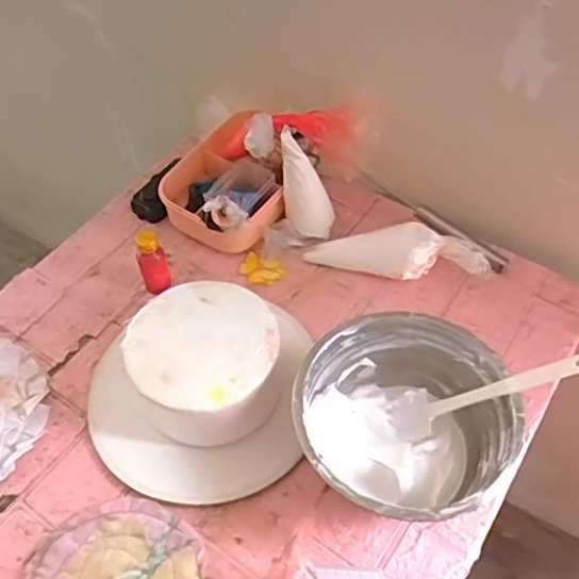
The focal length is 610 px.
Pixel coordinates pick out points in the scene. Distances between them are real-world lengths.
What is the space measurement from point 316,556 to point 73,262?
46.1 cm

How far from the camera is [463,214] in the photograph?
0.78 metres

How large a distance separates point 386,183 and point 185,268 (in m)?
0.28

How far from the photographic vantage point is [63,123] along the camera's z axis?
1.26 m

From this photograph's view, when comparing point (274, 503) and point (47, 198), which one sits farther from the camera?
point (47, 198)

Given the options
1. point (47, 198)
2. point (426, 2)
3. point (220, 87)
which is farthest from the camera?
point (47, 198)

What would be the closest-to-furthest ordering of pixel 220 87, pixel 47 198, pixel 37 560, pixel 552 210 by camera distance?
pixel 37 560
pixel 552 210
pixel 220 87
pixel 47 198

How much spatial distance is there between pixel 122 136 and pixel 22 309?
20.28 inches

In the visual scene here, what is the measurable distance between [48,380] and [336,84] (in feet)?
1.53

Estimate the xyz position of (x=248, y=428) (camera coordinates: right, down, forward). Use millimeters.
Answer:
(-41, 139, 612)

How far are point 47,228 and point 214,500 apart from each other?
138.8cm

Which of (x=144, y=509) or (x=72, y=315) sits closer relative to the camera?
(x=144, y=509)

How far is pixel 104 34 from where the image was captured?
967mm

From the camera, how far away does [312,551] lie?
1.803 ft

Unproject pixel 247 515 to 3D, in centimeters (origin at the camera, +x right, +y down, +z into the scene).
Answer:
(-3.9, 21.1, 56.8)

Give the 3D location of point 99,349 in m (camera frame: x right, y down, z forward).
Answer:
(-0.215, 0.068, 0.690)

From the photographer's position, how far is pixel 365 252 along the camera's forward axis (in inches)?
28.46

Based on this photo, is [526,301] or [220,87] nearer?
[526,301]

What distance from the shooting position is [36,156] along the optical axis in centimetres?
148.1

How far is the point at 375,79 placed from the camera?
0.69 m

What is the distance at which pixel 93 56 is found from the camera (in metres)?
1.01

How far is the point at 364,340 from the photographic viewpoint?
1.949ft

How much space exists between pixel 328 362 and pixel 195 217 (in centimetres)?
25.8
